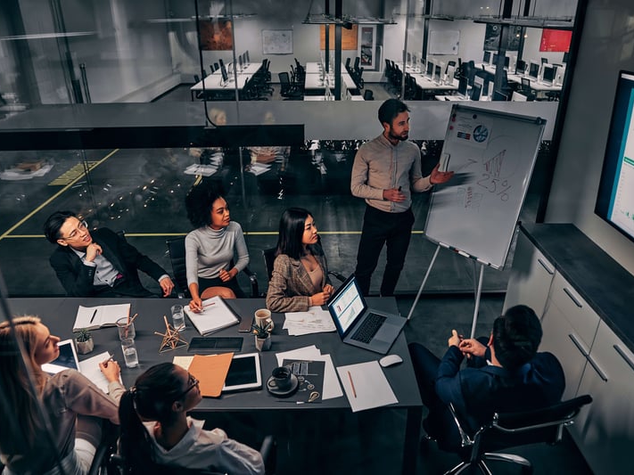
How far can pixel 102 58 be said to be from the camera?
16.5ft

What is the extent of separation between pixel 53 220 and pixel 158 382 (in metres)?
1.96

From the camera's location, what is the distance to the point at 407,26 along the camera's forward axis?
4.83 metres

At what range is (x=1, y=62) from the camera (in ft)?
15.9

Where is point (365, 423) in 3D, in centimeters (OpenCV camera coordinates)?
(33, 127, 318)

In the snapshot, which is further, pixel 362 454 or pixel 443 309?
pixel 443 309

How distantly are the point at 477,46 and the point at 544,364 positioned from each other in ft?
17.5

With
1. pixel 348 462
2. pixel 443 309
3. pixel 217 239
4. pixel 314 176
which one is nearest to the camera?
pixel 348 462

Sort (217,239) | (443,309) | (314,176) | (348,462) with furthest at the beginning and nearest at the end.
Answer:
(314,176) → (443,309) → (217,239) → (348,462)

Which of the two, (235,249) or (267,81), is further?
(267,81)

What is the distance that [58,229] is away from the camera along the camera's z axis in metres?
3.27

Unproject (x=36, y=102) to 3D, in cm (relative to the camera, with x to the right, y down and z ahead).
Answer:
(-270, -130, 458)

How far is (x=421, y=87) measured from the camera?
193 inches

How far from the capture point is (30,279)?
16.3 ft

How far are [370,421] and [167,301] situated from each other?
5.22 ft

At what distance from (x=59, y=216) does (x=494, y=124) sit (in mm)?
3210

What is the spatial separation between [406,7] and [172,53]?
2.38m

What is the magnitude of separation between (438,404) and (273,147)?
11.0 feet

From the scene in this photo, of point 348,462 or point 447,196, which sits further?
point 447,196

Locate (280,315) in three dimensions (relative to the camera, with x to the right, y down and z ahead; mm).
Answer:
(-229, 488, 2958)

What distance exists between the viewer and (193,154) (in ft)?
16.7

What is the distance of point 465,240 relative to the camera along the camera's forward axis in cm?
379

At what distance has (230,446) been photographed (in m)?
2.03
